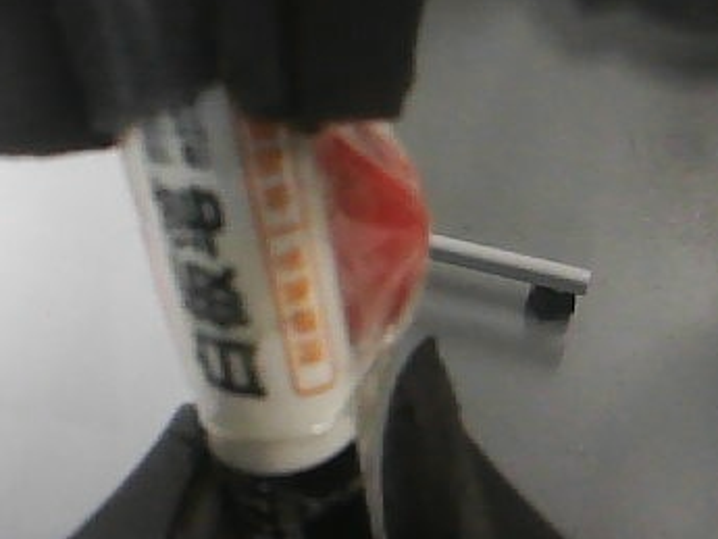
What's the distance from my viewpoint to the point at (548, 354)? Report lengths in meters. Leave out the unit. 1.24
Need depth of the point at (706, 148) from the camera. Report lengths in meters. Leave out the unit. 1.40
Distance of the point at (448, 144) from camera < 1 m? no
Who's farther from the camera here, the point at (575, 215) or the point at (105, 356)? point at (575, 215)
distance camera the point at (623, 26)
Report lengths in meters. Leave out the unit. 1.54
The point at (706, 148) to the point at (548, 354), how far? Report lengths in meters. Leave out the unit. 0.39
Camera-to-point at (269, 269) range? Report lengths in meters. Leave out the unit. 0.07
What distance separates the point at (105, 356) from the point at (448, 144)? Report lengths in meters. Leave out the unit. 1.06
